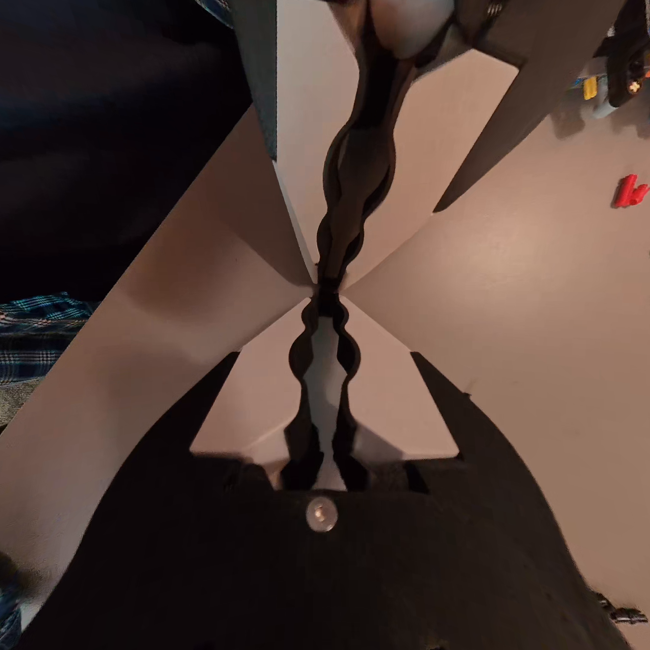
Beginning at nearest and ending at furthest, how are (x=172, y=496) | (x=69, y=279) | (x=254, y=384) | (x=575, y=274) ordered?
(x=172, y=496) → (x=254, y=384) → (x=575, y=274) → (x=69, y=279)

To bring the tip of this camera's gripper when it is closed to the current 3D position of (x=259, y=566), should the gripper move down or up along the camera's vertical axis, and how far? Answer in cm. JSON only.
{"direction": "down", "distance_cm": 5.3}

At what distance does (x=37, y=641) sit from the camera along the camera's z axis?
0.128 ft

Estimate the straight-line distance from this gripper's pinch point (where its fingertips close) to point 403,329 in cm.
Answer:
4.7

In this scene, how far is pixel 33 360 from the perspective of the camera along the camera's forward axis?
19.3cm

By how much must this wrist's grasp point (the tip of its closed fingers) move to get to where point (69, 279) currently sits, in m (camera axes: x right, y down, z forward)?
(-0.159, -0.013, 0.017)

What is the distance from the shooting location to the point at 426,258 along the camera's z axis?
15.1cm

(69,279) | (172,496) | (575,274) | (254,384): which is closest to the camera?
(172,496)

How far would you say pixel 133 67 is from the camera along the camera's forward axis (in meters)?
0.126

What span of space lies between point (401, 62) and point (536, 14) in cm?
8.3

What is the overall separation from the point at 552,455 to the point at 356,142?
205 mm

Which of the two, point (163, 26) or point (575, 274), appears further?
point (575, 274)

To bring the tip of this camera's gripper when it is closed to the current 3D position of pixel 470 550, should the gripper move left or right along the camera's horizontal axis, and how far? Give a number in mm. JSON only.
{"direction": "right", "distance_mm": 24}

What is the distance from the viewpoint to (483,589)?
4.1 cm

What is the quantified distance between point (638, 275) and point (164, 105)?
26.4 cm

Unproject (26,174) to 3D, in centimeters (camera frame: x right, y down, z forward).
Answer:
(-13.5, -6.8, 12.3)

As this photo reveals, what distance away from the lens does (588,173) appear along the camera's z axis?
14.5 cm

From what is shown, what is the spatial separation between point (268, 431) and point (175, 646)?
0.036m

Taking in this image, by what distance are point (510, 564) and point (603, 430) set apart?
165mm

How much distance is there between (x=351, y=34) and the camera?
0.244 feet

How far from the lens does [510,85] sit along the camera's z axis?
7.1 centimetres

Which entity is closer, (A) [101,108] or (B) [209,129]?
(A) [101,108]

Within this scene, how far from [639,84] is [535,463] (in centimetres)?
18.8

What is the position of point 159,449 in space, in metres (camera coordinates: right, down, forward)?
(-0.039, 0.029, 0.064)

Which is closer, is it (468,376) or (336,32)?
(336,32)

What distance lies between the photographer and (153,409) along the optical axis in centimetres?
16.3

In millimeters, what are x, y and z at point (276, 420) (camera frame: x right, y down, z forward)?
(-12, 25, 70)
